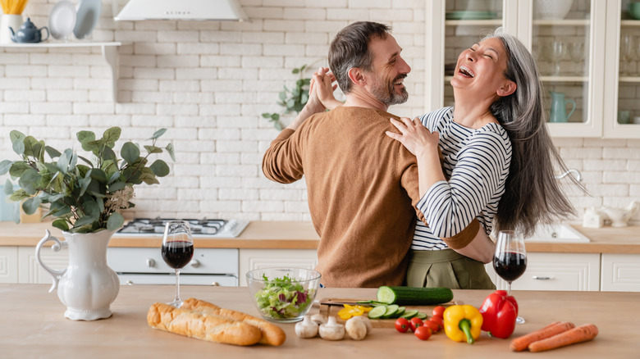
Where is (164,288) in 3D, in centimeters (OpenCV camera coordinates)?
(-47, 33, 208)

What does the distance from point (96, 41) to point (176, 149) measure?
776 millimetres

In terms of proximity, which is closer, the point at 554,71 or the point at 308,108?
the point at 308,108

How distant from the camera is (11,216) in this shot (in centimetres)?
394

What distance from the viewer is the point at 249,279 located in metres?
1.73

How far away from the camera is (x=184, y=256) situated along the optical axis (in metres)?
1.78

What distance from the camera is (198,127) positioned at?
407cm

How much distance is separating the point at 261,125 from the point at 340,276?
2.03 metres

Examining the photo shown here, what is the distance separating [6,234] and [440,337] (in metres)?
2.71

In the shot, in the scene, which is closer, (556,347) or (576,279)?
(556,347)

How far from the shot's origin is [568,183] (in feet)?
12.7

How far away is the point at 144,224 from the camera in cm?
382

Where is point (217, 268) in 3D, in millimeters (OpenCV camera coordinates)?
(-515, 449, 3477)

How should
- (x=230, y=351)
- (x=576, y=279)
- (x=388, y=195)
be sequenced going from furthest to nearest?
(x=576, y=279), (x=388, y=195), (x=230, y=351)

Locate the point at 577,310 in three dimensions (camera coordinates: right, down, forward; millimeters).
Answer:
(693, 353, 1858)

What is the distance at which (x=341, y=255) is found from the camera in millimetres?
2148

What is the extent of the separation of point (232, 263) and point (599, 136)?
6.67 ft

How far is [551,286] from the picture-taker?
3430 millimetres

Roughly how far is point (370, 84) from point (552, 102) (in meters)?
1.81

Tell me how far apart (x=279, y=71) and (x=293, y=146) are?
173 centimetres

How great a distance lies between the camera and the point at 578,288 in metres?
3.41

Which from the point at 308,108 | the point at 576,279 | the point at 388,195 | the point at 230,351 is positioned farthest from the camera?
the point at 576,279

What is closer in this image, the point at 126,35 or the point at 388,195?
the point at 388,195
